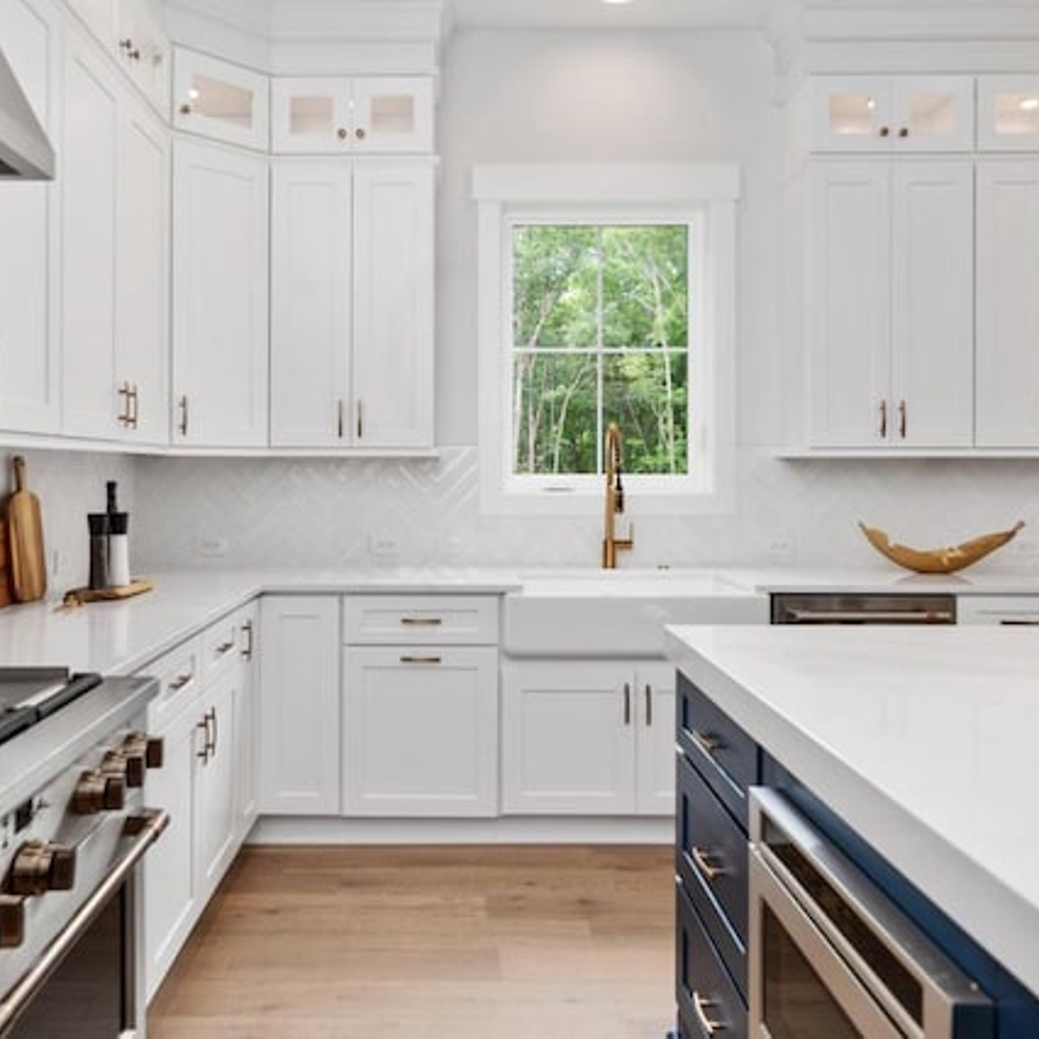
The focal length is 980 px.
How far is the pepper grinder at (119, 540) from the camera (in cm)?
301.2
